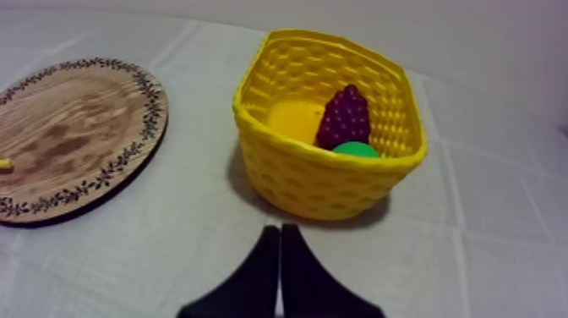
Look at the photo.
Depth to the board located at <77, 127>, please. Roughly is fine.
13 inches or so.

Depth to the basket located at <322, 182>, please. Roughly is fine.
10 inches or so.

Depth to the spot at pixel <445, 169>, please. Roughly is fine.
17 inches or so.

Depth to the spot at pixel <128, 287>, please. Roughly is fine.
9 inches or so.

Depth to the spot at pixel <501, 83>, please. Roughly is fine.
24 inches or so.

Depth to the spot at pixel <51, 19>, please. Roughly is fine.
21 inches or so.

